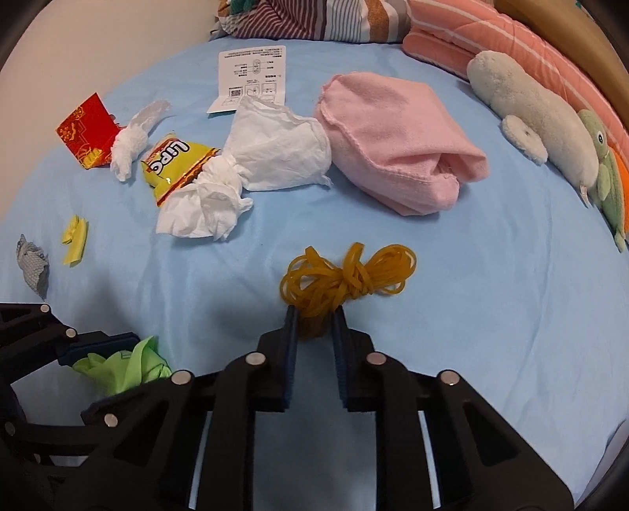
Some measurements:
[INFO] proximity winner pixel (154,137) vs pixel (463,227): Pixel (463,227)
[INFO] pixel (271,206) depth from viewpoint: 6 inches
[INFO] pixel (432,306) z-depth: 5 inches
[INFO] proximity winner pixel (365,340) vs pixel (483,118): Pixel (365,340)
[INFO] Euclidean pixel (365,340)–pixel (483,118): 14 inches
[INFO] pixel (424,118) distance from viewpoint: 4 inches
